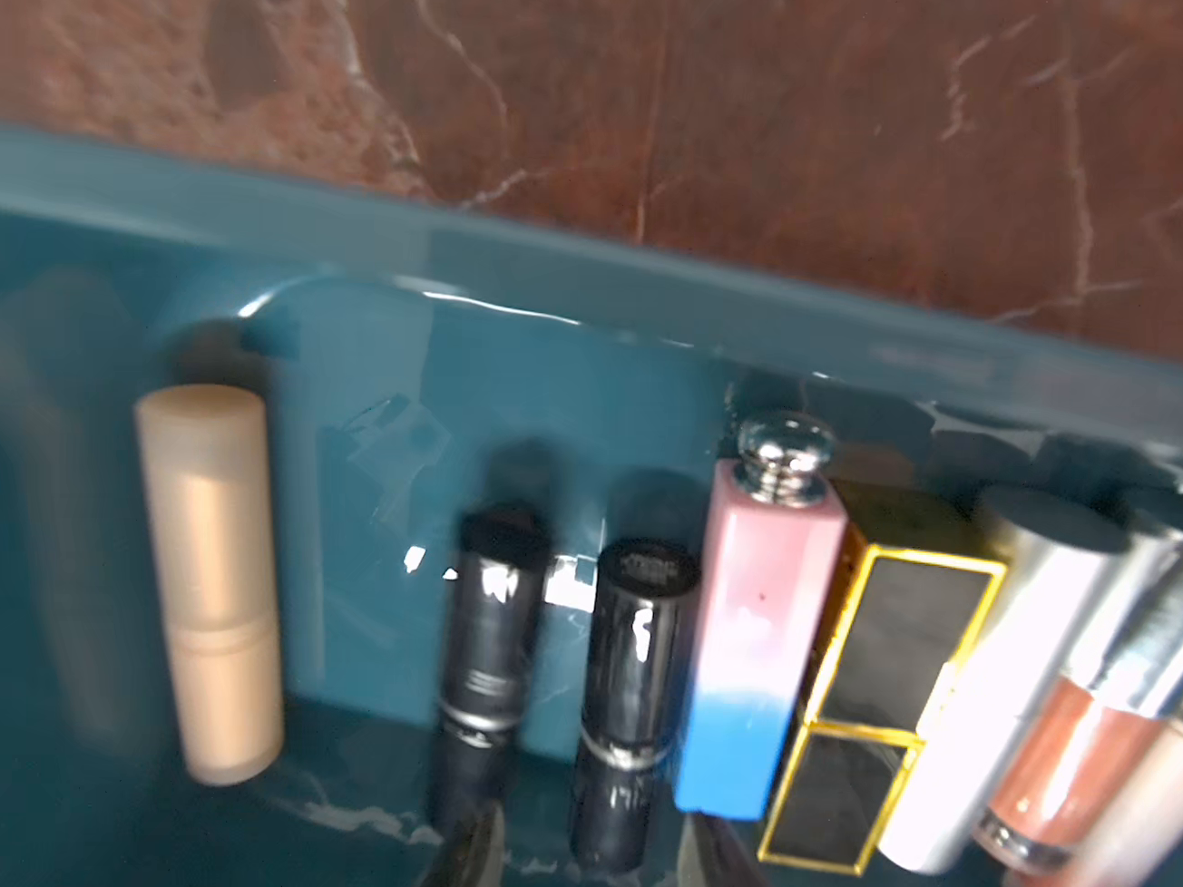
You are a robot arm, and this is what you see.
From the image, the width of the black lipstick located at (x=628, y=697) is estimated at 2.0 cm.
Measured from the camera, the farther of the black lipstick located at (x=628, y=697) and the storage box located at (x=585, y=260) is the black lipstick.
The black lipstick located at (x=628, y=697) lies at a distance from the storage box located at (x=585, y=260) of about 9.3 cm.
